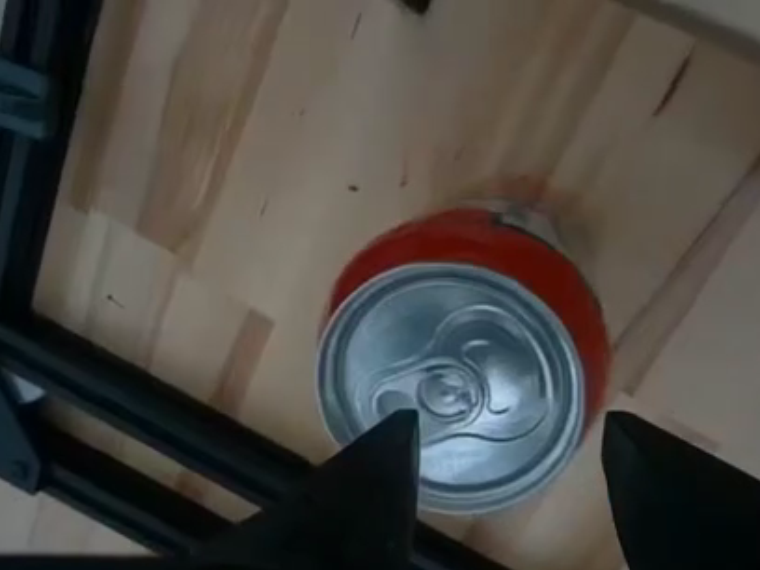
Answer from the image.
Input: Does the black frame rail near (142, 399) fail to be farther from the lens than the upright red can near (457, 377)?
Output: no
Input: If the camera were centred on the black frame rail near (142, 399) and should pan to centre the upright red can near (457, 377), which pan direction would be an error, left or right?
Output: left
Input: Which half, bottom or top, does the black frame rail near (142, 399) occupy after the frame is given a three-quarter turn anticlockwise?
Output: top
